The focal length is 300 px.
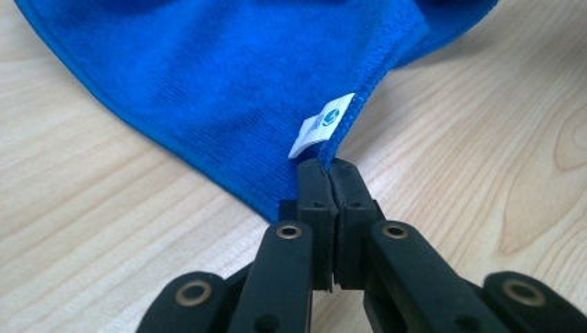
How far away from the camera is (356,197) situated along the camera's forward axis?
0.266ft

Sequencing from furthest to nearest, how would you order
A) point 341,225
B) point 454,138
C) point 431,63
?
1. point 431,63
2. point 454,138
3. point 341,225

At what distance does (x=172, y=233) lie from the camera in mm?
118

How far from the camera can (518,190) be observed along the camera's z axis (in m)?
0.133

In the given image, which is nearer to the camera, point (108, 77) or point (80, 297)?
point (80, 297)

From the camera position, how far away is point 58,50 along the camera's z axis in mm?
148

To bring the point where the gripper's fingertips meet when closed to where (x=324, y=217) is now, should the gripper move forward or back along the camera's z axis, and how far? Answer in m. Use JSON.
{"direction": "back", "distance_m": 0.036}

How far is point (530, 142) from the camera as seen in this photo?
0.147 m

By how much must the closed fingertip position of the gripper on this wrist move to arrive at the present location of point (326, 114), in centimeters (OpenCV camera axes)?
(0.3, -2.8, 0.3)

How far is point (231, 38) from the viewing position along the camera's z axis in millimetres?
173

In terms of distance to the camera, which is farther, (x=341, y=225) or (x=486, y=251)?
(x=486, y=251)

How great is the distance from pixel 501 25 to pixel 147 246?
0.239 metres

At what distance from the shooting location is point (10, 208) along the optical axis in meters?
0.121

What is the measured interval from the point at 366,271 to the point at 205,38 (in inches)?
6.01

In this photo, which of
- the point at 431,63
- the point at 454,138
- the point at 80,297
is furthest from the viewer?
the point at 431,63

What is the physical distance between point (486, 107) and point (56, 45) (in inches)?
8.69

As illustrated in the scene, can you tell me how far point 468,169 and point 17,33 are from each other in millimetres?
253

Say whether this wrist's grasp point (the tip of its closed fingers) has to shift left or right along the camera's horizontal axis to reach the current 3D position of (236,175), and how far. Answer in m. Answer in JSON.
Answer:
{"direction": "left", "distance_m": 0.034}

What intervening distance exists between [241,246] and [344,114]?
0.063 m

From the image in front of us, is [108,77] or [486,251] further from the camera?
[108,77]

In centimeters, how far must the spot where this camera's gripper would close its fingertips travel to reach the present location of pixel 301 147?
1.6

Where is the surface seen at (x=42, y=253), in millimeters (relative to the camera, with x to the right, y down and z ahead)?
(-95, 33, 113)

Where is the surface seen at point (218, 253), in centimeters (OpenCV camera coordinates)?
(-2.9, 3.3, 11.5)

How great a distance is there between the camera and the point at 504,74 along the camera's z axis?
170 mm

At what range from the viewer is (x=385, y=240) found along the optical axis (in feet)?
0.222

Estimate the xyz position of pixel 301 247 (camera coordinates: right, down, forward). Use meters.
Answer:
(0.002, 0.018, 0.066)

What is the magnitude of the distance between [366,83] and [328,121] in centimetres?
1.8
